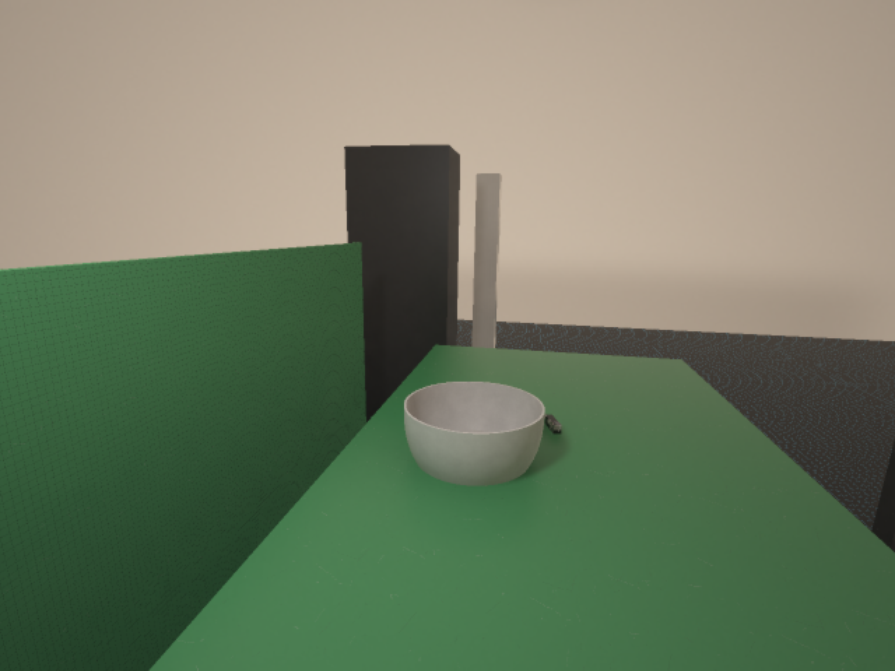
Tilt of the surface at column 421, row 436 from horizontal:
87 degrees
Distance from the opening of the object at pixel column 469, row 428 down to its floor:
3.8 inches
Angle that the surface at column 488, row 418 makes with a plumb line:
17 degrees
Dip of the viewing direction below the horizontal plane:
13 degrees
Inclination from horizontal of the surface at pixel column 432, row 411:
80 degrees
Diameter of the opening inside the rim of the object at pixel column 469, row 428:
9.5 inches
